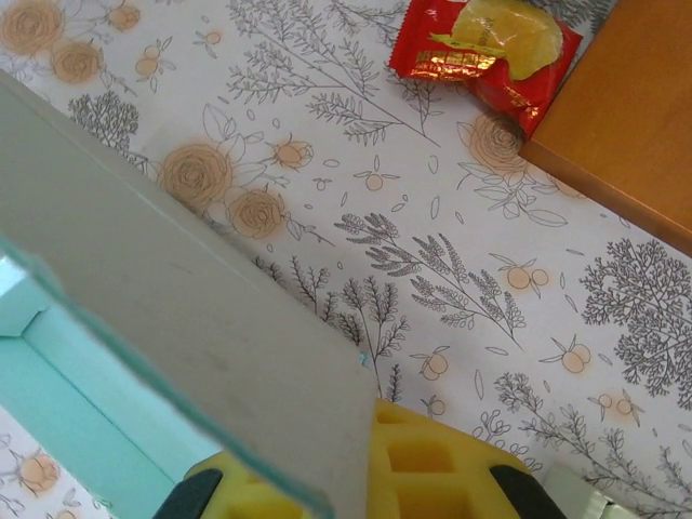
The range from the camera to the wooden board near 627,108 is 215 mm.
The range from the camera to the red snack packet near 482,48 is 215 mm.
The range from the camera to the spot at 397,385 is 205 mm.
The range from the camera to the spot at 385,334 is 210 mm.
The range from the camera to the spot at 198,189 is 229 mm.
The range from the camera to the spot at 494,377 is 204 mm.
